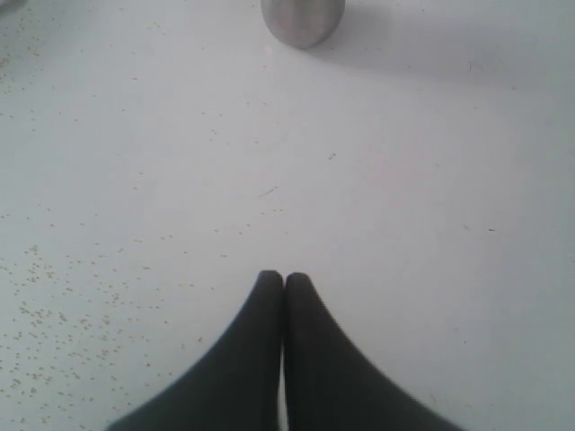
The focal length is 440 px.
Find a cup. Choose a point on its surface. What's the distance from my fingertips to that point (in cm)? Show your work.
Where the fingertips would meet: at (284, 314), depth ≈ 12.0 cm
Cup: at (303, 20), depth ≈ 37.5 cm
Ahead = object depth - fingertip depth = 37.5 - 12.0 = 25.5 cm
Right of the fingertips ≈ 1.5 cm
Down from the fingertips ≈ -18.1 cm
Distance = √(ahead² + right² + down²) = √(25.5² + 1.5² + (-18.1)²) = 31.3 cm
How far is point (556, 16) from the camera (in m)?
0.44
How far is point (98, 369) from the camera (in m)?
0.32
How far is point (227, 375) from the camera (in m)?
0.07
